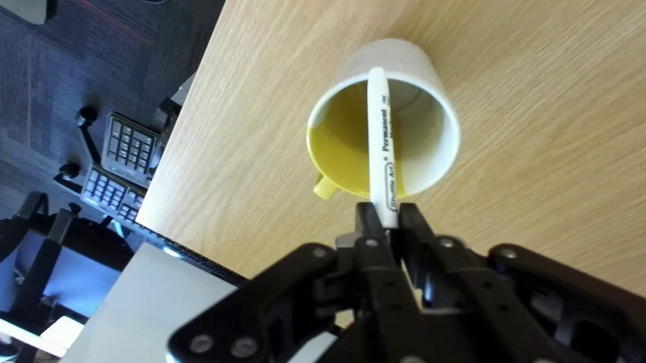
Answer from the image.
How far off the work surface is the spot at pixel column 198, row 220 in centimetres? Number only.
0.0
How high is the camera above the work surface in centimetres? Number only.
30.4
